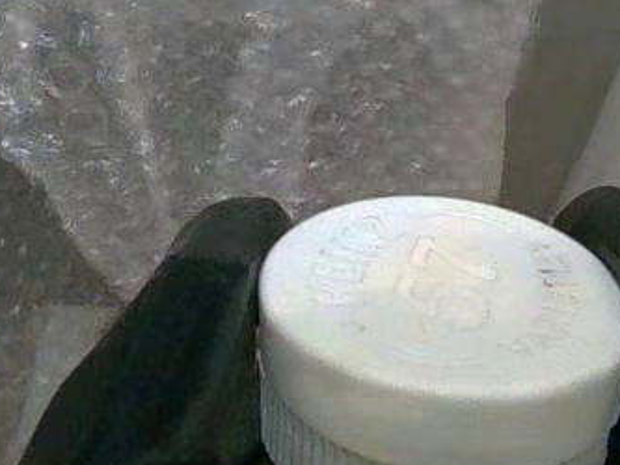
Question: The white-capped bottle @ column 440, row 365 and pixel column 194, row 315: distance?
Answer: approx. 0.022 m

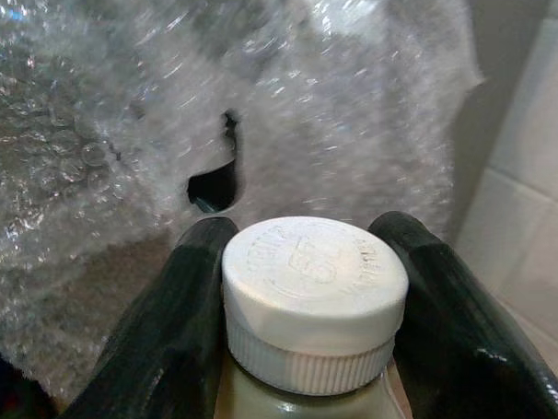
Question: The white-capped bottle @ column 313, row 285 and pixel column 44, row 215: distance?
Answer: approx. 0.123 m

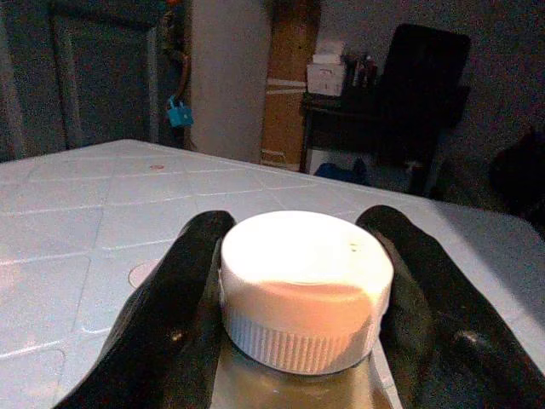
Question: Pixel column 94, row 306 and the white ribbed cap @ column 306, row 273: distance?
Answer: approx. 0.247 m

